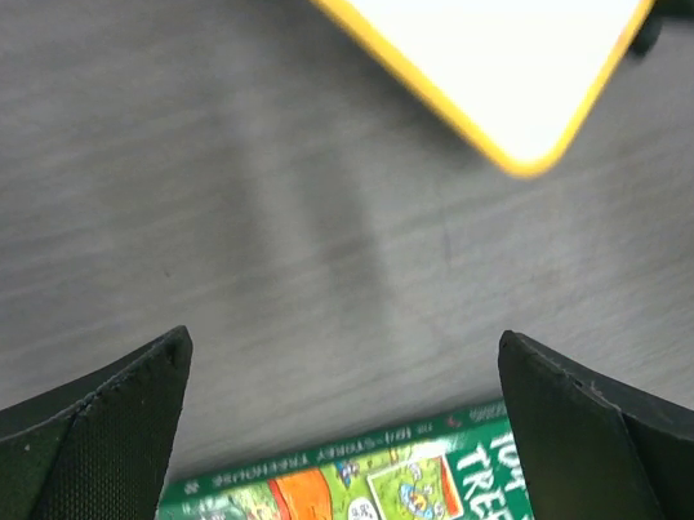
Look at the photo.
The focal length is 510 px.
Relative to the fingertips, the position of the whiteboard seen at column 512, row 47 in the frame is higher.
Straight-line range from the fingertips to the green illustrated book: 13.2 centimeters.
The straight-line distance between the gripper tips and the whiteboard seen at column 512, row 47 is 12.3 centimeters.
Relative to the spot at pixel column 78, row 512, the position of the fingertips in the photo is higher.
